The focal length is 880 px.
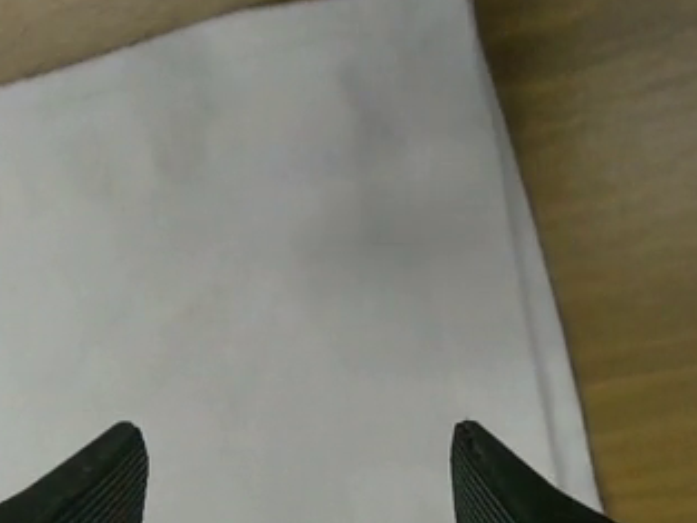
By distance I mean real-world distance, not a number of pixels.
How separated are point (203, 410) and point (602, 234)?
4.23 inches

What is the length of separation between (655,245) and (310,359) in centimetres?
8.3

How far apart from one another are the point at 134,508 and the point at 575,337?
0.107 metres

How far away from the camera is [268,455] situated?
22.7cm

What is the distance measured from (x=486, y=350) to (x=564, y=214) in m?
0.037

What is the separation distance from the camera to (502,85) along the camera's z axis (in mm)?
175

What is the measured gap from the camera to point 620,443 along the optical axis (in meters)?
0.210

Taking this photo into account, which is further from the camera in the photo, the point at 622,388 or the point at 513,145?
the point at 622,388

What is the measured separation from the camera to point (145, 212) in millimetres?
199

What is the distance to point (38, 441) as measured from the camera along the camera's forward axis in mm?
236

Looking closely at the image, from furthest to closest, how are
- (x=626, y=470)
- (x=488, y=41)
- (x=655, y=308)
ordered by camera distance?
(x=626, y=470), (x=655, y=308), (x=488, y=41)

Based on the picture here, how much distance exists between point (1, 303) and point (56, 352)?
0.060 ft

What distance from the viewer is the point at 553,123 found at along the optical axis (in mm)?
177

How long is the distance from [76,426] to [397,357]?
0.091 meters

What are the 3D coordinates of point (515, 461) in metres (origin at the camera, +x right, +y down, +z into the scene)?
(0.024, 0.029, 0.123)

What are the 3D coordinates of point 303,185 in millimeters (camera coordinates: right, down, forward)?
(-10, -16, 191)

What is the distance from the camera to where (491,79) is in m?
0.175

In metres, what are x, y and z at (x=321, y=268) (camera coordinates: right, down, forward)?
(-0.006, 0.002, 0.199)

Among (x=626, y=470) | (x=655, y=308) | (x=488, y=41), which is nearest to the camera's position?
(x=488, y=41)

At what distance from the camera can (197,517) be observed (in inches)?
9.49

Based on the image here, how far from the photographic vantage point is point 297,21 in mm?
175

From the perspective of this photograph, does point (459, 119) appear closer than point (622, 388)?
Yes
